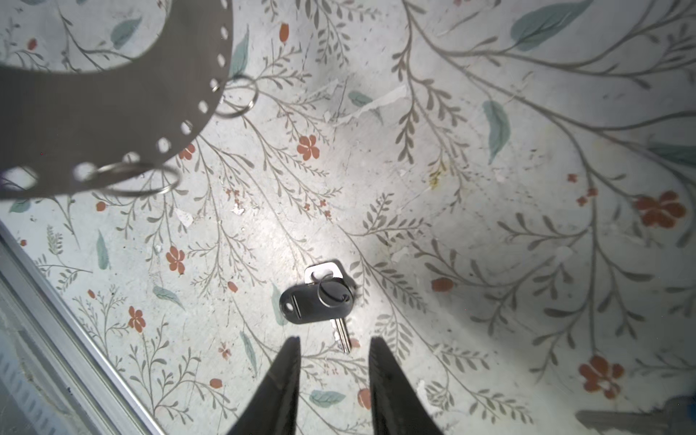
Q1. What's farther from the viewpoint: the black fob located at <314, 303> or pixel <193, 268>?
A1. Of the black fob located at <314, 303> and pixel <193, 268>, the one sitting further away is pixel <193, 268>.

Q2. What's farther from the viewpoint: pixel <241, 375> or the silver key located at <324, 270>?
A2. Of pixel <241, 375> and the silver key located at <324, 270>, the one sitting further away is pixel <241, 375>.

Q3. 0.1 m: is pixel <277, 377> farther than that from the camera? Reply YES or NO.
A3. NO

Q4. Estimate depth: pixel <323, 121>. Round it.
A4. The distance between the lens and pixel <323, 121> is 0.14 m.

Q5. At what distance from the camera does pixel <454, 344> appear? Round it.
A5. Pixel <454, 344> has a depth from the camera of 0.13 m.

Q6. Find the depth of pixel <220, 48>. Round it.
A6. Pixel <220, 48> appears at a camera distance of 0.15 m.

